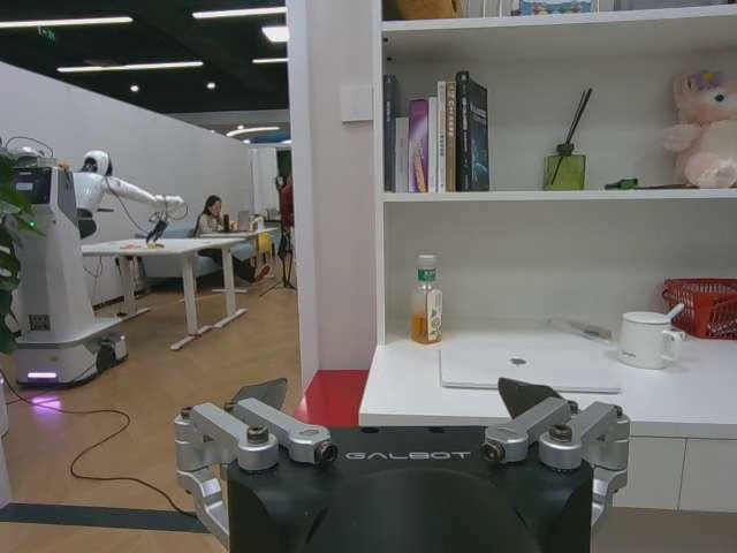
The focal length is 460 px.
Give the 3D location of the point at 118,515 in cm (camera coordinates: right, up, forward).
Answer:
(-91.2, -83.4, 161.2)

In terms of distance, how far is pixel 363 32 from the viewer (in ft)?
3.716

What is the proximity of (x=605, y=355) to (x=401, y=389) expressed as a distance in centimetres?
46.7

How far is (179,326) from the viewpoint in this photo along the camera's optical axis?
3.977m

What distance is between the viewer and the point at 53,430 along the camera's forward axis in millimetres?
2224

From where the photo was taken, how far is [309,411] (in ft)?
3.399

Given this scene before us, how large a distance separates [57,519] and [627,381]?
74.60 inches

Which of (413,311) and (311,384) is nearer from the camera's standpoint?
(413,311)

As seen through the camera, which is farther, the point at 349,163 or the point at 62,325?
the point at 62,325

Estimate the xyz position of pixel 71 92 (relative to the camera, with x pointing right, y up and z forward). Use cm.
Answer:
(-233.2, 148.7, 348.1)

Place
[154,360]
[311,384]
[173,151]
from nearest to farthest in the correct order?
[311,384]
[154,360]
[173,151]

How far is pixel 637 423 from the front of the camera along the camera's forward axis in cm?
67.4

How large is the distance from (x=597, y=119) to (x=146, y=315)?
436.3 cm

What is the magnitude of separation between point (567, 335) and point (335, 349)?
0.625 metres

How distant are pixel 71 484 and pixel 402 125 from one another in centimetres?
189.2

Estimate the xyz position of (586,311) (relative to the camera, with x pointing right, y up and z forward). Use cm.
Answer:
(58.2, -7.6, 122.1)

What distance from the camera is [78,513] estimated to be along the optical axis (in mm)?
1630

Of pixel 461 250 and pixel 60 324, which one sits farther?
pixel 60 324

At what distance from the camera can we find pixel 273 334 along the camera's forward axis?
371.9 centimetres

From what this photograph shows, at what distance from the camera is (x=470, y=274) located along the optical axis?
1237mm

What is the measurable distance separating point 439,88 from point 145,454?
1.942 metres

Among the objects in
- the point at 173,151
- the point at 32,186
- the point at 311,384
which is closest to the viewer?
the point at 311,384

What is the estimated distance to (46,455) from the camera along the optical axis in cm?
200.7
